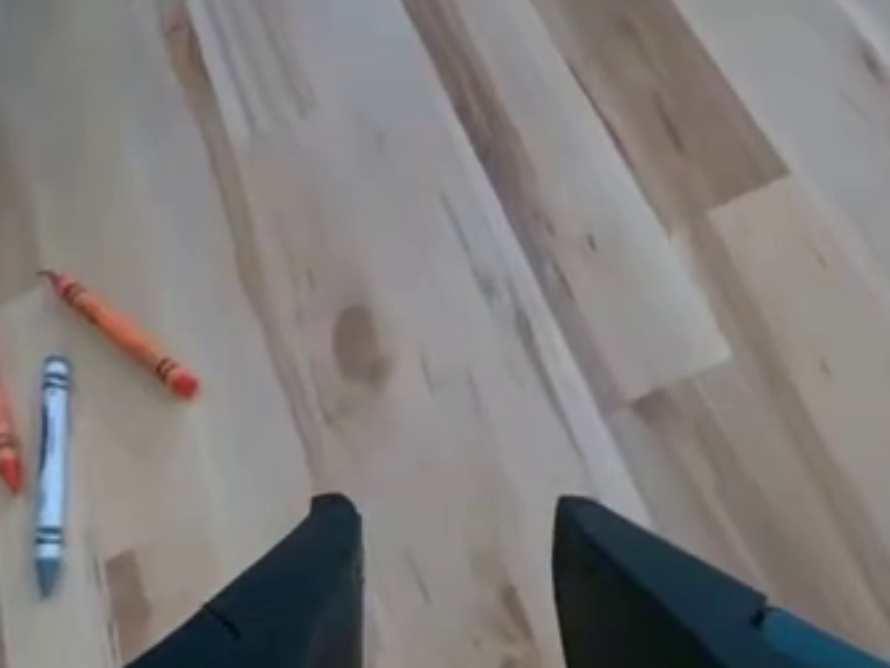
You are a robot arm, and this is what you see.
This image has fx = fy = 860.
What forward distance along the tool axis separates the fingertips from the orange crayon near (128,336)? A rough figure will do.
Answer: around 22 cm
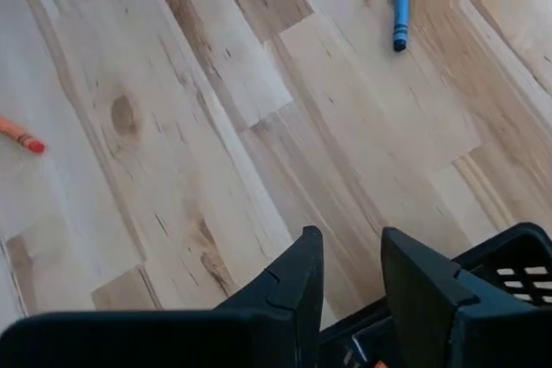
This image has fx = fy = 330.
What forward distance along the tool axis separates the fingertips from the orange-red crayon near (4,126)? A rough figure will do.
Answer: around 14 cm
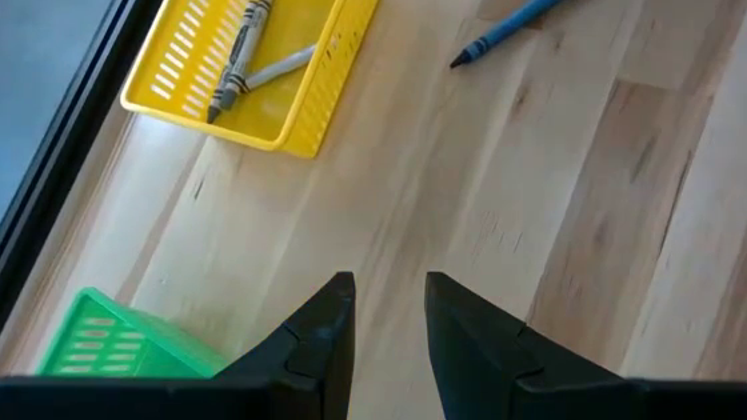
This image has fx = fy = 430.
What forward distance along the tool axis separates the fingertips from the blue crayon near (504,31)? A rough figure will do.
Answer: around 16 cm
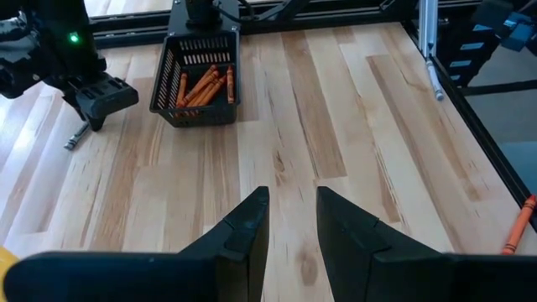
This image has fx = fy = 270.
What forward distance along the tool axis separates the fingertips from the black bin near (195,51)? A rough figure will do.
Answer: around 36 cm
